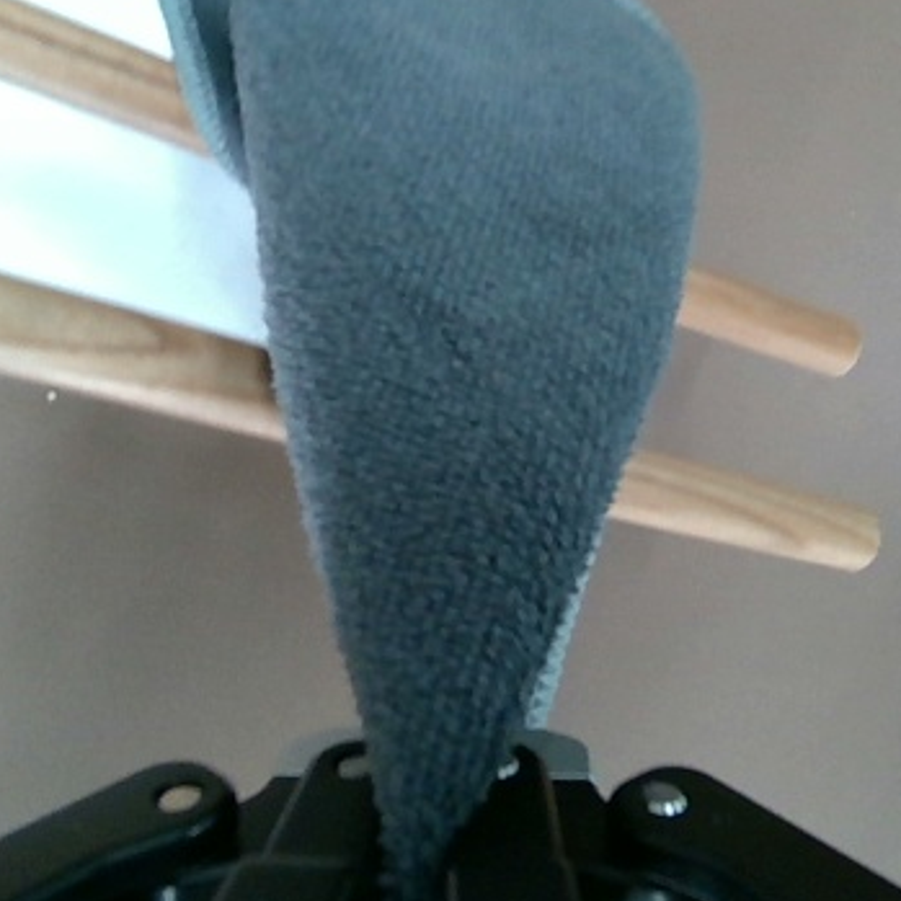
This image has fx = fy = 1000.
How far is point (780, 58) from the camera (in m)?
0.335
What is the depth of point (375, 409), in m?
0.113
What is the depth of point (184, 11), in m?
0.163
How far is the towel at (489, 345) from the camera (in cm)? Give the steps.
Actual size: about 5.4 cm
Endpoints: (279, 397), (681, 299)
Size in pixels = sqrt((681 - 279)^2 + (397 - 299)^2) = 414 px
Depth = focal length * actual size / size in pixels = 1000 * 5.4 / 414 = 13.0 cm
